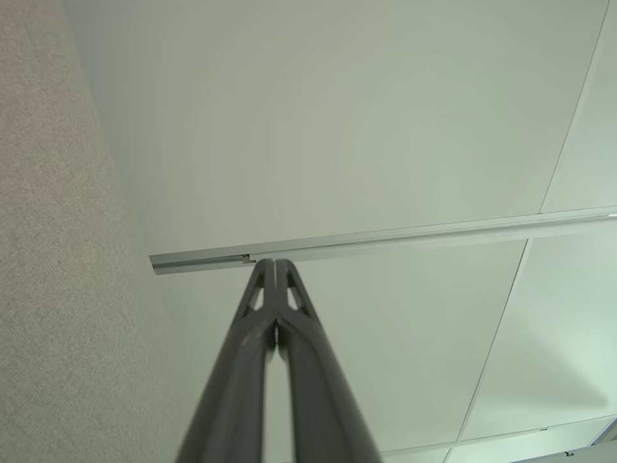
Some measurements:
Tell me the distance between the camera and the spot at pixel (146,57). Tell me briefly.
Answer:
Somewhere near 0.556 metres.
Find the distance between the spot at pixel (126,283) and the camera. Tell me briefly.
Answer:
About 0.333 metres.
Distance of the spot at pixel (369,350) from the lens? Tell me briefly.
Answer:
Maybe 0.987 metres.
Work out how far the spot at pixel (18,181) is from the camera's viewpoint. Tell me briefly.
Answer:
Roughly 0.192 metres from the viewpoint.
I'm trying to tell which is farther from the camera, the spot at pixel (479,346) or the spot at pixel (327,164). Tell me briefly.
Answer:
The spot at pixel (479,346) is farther.
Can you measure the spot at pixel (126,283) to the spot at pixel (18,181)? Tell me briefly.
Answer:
I'd say 0.169 metres.
